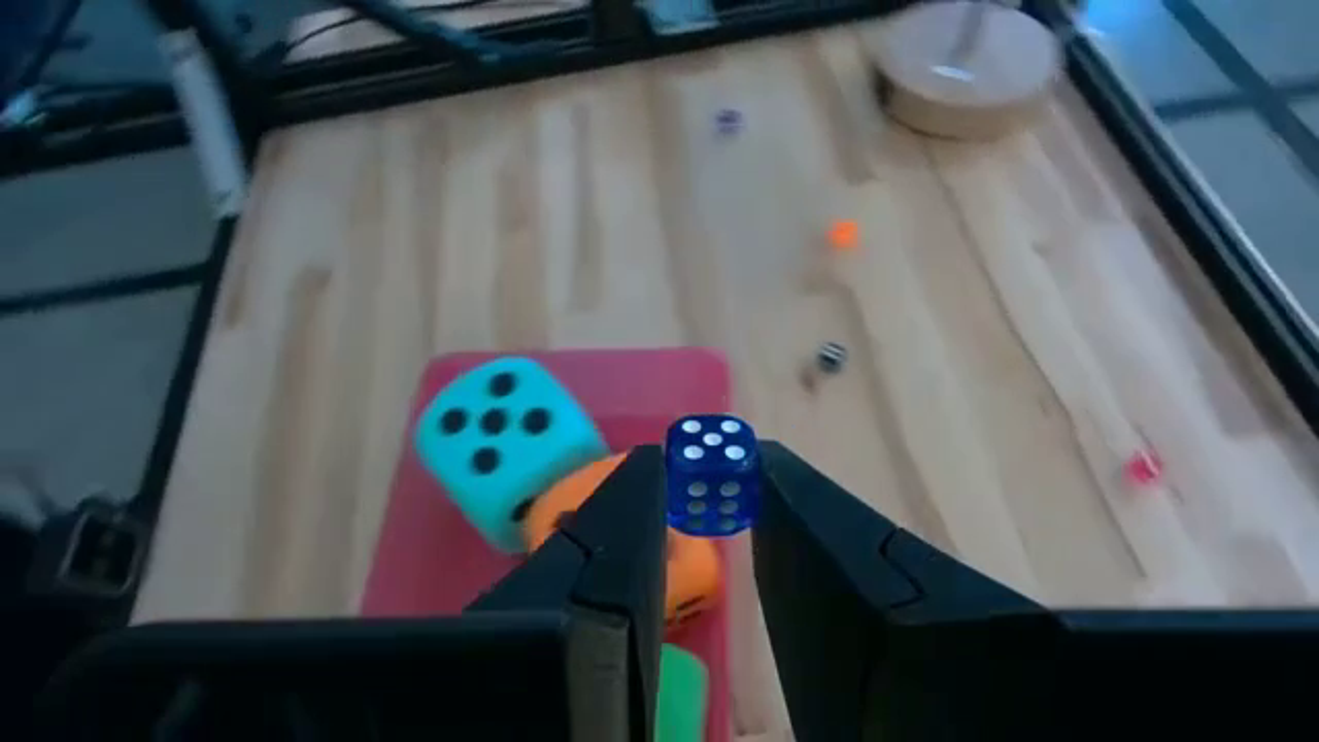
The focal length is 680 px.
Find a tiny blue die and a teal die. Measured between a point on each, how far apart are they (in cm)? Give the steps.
Tiny blue die: pixel (712, 450), depth ≈ 10.1 cm
Teal die: pixel (505, 435), depth ≈ 35.4 cm
Difference across the image ≈ 9.0 cm
Depth difference = 35.4 - 10.1 = 25.3 cm
Straight-line distance = √(difference across the image² + depth difference²) = √(9.0² + 25.3²) = 26.9 cm
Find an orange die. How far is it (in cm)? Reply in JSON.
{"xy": [693, 555], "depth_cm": 31.7}
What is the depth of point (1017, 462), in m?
0.399
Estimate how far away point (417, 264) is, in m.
0.537
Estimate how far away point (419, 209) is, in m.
0.571
